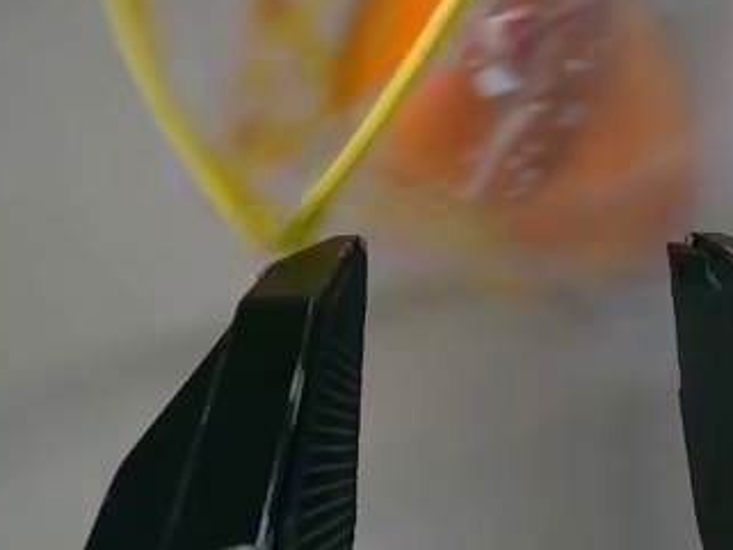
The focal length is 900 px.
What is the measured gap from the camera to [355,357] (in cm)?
8.9

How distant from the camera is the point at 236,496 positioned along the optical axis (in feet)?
0.209

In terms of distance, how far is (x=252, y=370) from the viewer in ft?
0.235

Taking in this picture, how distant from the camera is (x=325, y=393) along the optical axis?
74mm

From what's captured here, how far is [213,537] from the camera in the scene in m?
0.062

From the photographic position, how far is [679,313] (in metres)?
0.097

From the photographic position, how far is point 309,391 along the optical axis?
0.071 m

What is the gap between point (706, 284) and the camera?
8.5 centimetres

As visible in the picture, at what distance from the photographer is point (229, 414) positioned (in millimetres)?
69
